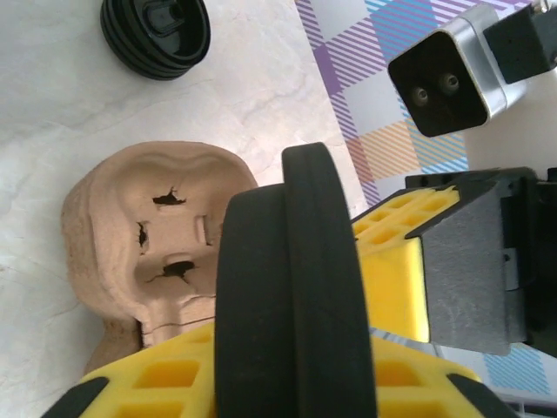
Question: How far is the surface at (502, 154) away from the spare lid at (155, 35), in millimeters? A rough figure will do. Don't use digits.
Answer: two hundred seventy-six millimetres

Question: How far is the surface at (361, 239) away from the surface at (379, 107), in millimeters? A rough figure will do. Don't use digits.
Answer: five hundred nineteen millimetres

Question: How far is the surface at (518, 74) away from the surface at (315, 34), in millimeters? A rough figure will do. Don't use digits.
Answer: five hundred fifty-six millimetres

